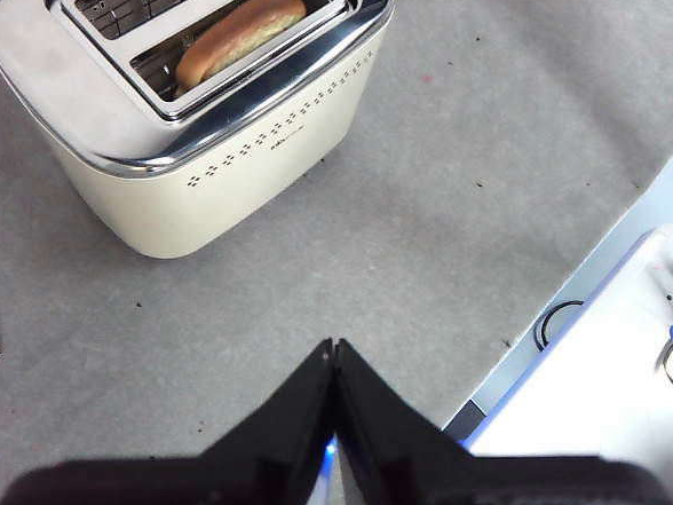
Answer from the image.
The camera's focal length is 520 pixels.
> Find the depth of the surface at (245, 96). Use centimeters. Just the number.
30.9
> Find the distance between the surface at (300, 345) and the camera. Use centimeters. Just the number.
45.2
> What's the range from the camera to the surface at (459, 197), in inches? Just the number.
20.8
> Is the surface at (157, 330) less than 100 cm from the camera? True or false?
true
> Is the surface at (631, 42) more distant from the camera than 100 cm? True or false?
false
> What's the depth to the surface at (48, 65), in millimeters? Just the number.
296
